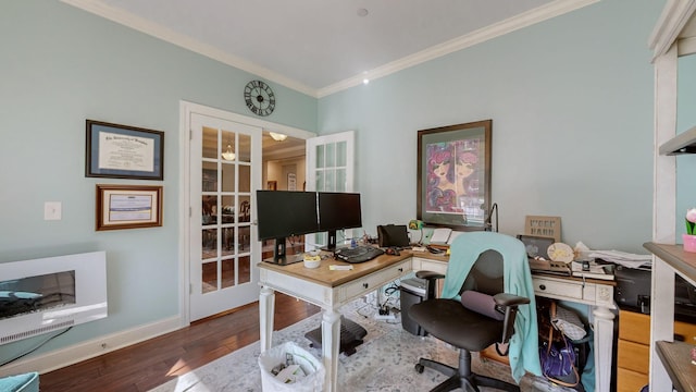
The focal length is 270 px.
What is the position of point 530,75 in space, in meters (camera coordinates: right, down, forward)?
(1.50, -0.99, 2.20)

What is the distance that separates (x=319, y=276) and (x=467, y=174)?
5.65 ft

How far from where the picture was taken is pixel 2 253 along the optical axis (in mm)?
1752

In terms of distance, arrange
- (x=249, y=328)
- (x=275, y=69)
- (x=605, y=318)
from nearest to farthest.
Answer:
(x=605, y=318), (x=249, y=328), (x=275, y=69)

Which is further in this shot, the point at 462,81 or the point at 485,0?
the point at 462,81

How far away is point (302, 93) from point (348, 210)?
6.60 ft

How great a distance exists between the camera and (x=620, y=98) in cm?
187

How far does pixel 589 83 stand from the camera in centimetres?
196

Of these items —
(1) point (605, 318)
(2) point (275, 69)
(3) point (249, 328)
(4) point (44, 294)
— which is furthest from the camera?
(2) point (275, 69)

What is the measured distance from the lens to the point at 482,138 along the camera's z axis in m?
2.40

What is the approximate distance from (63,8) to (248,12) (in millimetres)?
1287

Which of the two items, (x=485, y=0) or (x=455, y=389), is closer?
(x=455, y=389)

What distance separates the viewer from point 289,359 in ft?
5.65

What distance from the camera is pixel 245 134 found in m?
3.02

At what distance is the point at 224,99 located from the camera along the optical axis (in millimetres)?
2822

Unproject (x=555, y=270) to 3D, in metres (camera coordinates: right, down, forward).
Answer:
(1.28, 0.46, 1.64)

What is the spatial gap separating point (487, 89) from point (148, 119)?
303 cm

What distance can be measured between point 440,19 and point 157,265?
327 centimetres

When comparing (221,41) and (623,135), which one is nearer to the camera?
(623,135)

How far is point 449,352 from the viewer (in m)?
2.11

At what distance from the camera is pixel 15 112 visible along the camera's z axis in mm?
1788

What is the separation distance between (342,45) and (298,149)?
416 centimetres

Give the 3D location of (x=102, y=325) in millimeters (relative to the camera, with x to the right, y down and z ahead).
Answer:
(-1942, 1021, 2107)
